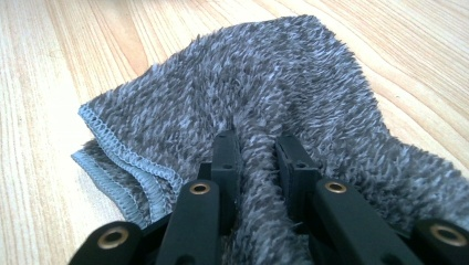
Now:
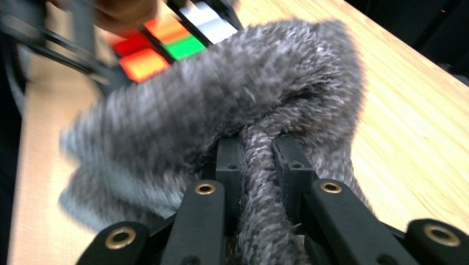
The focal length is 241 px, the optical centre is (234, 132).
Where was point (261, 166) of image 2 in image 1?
moved
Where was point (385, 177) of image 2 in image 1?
out of view
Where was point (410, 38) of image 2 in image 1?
out of view
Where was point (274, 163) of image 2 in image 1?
moved
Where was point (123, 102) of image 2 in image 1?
moved
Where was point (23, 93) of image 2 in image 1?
out of view
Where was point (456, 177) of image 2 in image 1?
out of view
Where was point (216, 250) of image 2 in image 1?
on the gripper
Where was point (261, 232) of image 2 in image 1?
moved
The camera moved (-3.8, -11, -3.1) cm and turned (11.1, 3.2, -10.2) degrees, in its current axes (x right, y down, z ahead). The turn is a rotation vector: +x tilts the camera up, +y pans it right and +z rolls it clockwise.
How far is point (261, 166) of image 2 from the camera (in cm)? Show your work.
In image 1: it moved, so can't triangulate
Depth by eye ≈ 8.9 cm
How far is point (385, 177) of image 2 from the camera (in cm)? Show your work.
In image 1: out of view, so can't triangulate
Depth by eye ≈ 24.9 cm
